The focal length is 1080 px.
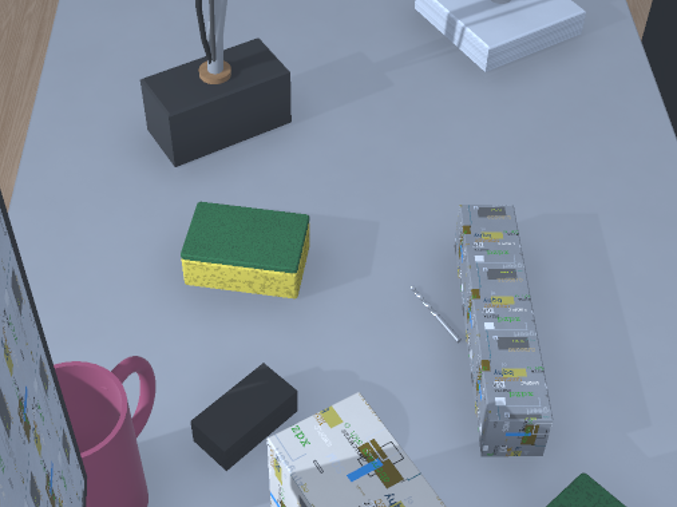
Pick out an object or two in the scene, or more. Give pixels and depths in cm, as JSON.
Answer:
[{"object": "box", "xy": [501, 333], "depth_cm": 72.8}, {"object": "block", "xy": [244, 416], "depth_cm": 70.4}]

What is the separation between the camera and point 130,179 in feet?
2.90

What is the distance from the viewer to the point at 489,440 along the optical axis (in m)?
0.70

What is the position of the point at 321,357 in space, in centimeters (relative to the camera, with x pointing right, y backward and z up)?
(-1.2, -76.7, -7.4)

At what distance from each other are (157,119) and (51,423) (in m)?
0.47

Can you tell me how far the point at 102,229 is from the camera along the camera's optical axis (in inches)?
33.31

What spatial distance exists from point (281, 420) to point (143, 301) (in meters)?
0.15

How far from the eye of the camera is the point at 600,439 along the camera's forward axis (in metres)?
0.73

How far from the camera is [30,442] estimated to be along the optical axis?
1.310 feet

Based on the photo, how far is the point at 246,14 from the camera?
1.04 m

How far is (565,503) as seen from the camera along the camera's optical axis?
0.67 metres

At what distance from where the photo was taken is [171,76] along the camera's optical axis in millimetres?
881

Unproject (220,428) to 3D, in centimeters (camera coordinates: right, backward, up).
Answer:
(-7.7, -69.8, -11.3)
